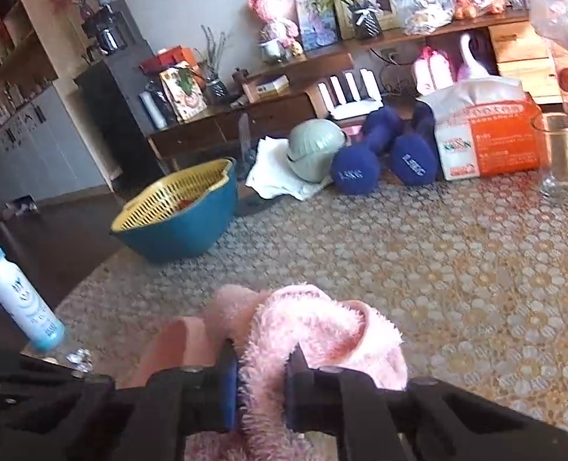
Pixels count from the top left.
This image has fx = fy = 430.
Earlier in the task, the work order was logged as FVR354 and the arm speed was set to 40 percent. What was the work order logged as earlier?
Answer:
FVR354
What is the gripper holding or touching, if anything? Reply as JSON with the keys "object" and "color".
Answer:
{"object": "fuzzy cloth", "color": "pink"}
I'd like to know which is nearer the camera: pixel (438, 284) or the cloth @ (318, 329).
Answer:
The cloth @ (318, 329)
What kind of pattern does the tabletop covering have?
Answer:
A repeating floral pattern
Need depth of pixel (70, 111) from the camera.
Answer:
2762 mm
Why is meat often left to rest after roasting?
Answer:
Resting helps the meat keep more of its juices when it is cut.
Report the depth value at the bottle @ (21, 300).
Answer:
459 mm
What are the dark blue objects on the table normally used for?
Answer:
They are dumbbells, used for strength exercises.
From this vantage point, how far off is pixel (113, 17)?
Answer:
2315 mm
